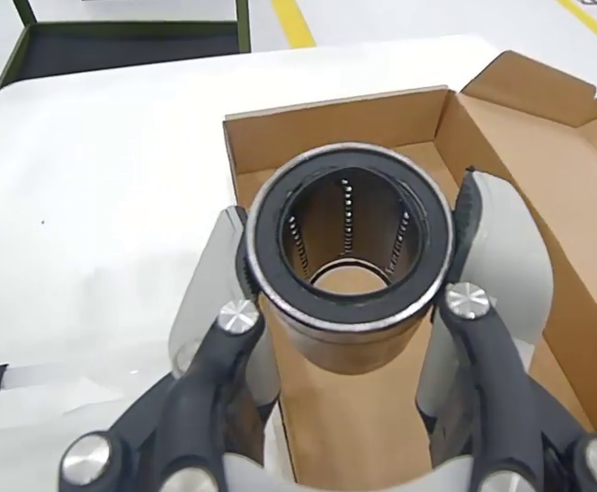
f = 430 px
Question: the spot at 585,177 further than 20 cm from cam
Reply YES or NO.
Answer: YES.

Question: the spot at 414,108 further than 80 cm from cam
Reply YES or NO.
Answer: NO.

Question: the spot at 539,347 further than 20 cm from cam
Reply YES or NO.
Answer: YES.

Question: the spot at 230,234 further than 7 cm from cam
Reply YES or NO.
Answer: YES.

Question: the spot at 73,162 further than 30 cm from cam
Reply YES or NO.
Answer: YES.

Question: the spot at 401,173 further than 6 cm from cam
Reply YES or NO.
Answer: YES.

